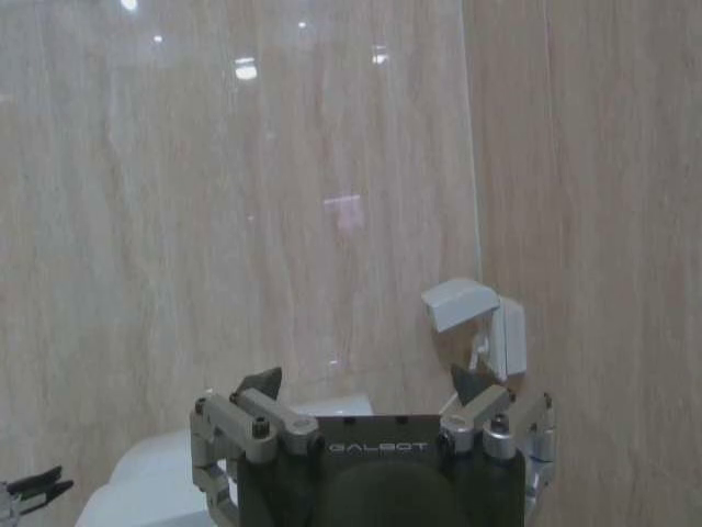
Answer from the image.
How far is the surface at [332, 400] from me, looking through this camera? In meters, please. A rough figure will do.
About 0.68 m.
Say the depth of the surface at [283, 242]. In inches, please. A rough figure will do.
About 28 in.
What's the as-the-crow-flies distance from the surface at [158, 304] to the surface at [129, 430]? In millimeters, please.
About 191 mm.
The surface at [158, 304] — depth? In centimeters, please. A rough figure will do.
About 68 cm.
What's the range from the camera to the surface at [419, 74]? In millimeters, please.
About 711 mm.
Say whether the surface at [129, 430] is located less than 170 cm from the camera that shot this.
Yes.
